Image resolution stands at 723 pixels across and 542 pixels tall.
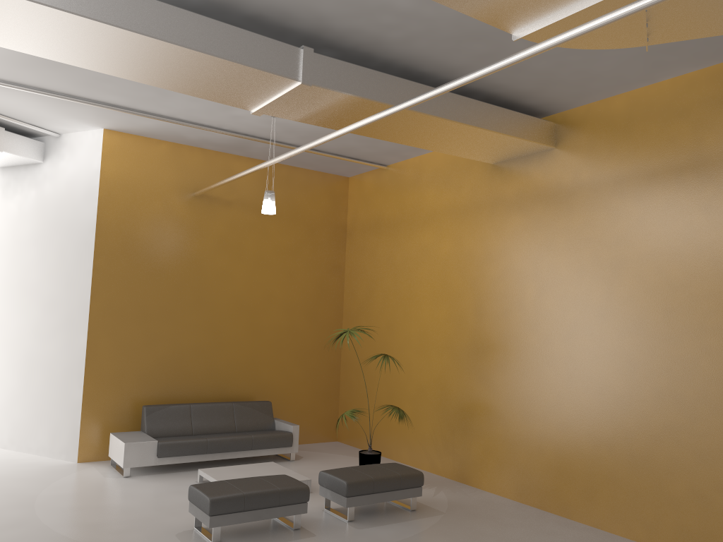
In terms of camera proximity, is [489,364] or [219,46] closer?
[219,46]

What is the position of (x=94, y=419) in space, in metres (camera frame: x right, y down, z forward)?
(-3.57, 1.98, 8.36)

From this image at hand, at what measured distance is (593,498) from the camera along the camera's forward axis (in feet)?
21.2

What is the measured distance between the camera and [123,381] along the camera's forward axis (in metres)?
8.60

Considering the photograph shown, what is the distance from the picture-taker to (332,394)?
10.5m

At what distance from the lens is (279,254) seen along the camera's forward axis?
10.0 meters

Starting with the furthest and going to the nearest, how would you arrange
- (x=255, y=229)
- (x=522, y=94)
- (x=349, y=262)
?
(x=349, y=262), (x=255, y=229), (x=522, y=94)

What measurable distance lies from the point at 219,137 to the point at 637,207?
555cm

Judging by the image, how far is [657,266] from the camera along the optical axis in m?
6.08

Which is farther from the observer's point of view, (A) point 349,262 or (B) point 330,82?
(A) point 349,262

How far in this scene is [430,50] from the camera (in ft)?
18.8

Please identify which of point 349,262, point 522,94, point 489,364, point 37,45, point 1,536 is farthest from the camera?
point 349,262

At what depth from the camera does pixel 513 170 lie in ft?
25.3

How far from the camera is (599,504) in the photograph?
6392mm

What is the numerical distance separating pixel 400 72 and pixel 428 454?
16.7 feet

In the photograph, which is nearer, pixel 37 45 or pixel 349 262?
pixel 37 45

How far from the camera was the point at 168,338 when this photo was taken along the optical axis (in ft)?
29.4

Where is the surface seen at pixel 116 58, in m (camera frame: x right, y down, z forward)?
(-1.97, -1.72, 5.05)

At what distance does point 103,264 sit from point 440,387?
192 inches

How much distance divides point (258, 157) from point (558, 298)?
517cm

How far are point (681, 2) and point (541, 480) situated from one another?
5045 mm

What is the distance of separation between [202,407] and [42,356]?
2327mm

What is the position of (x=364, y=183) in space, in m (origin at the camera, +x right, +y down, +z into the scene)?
(0.05, -1.45, 10.45)
